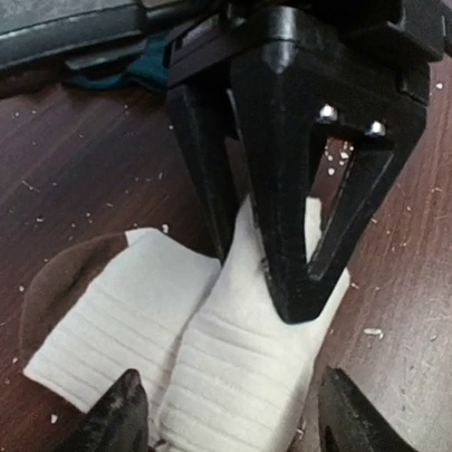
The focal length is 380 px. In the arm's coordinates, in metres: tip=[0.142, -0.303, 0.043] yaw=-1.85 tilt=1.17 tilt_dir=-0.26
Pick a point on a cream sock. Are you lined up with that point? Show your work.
Cream sock: pixel (242, 373)
Going straight down, the gripper lands at: (232, 387)
Offset right in the image ≈ 0.003 m
Offset up in the image ≈ 0.004 m
Image right, in the arm's axes = (cos(yaw), sin(yaw)) = (cos(-1.85), sin(-1.85)) = (-0.276, -0.961)
Image up, in the arm's axes = (-sin(yaw), cos(yaw)) = (0.961, -0.276)
Move = offset right * image right + offset up * image up = 0.003 * (-0.276, -0.961) + 0.004 * (0.961, -0.276) = (0.003, -0.004) m
Target = tip + move = (0.142, -0.303) + (0.003, -0.004) = (0.145, -0.307) m
Distance to move = sqrt(0.003^2 + (-0.004)^2) = 0.005 m
Lined up (within 0.02 m)? 0.005 < 0.02, so yes
